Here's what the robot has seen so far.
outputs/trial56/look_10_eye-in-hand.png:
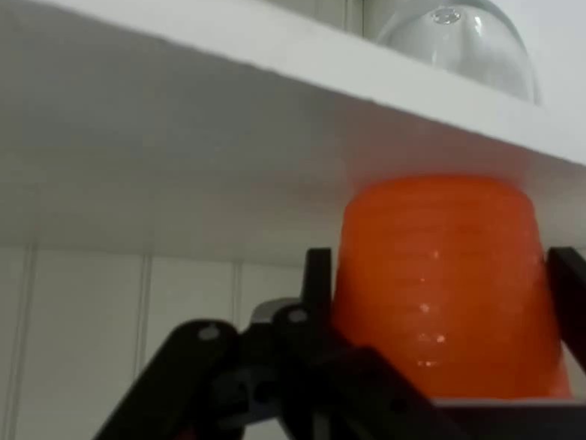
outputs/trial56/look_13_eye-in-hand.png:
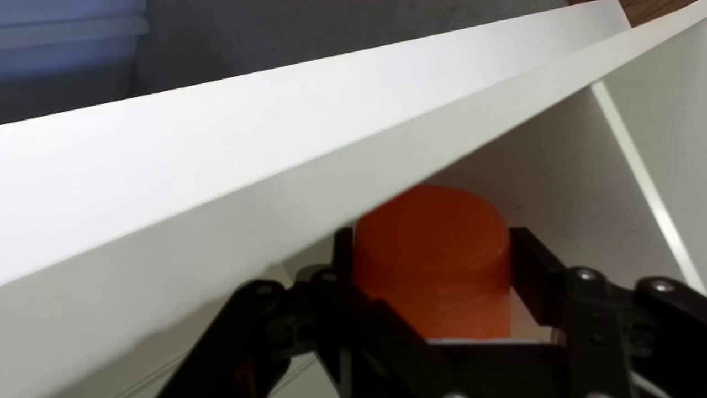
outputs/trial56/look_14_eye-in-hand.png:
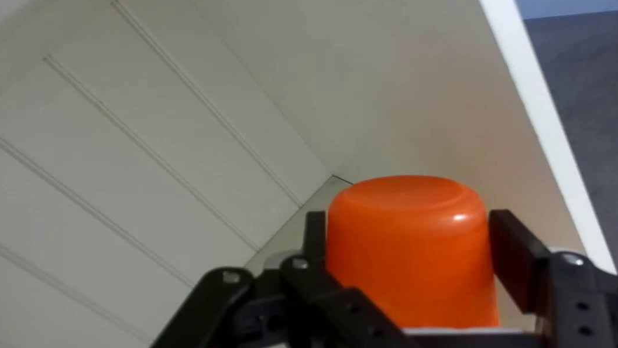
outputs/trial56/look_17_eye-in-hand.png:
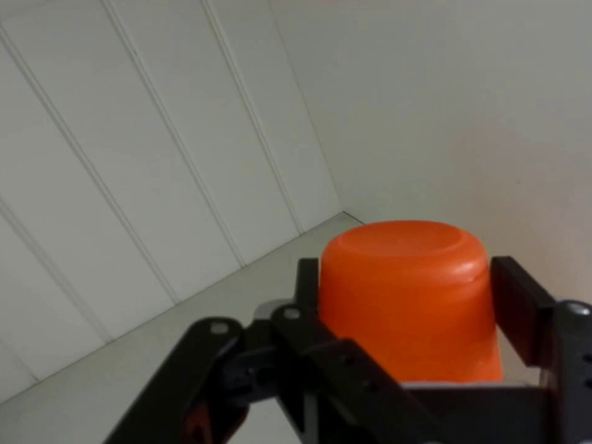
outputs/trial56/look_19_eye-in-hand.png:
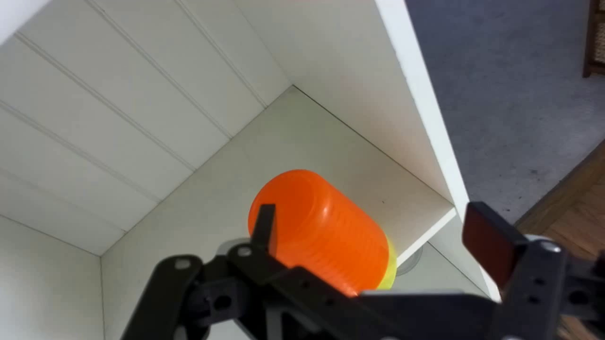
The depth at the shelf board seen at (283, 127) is 0.433 metres.
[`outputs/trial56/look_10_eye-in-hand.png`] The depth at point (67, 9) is 0.077 metres.
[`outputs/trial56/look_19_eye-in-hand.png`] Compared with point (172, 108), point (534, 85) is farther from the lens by 1.788 metres.
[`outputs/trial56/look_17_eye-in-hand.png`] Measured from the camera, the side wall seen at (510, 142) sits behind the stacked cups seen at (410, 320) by 0.061 metres.
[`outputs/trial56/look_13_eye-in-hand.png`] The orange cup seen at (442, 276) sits 0.141 metres from the camera.
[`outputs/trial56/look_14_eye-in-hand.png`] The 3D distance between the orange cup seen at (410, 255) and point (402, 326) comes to 0.024 metres.
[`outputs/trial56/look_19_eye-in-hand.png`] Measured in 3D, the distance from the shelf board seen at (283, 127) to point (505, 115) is 2.196 metres.
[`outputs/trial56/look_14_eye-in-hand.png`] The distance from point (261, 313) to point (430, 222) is 0.059 metres.
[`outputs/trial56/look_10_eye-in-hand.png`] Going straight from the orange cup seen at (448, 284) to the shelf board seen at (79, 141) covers 0.096 metres.
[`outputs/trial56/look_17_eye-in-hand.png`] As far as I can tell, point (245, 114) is 0.381 metres from the camera.
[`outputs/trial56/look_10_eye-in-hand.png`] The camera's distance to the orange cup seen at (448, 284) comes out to 0.133 metres.
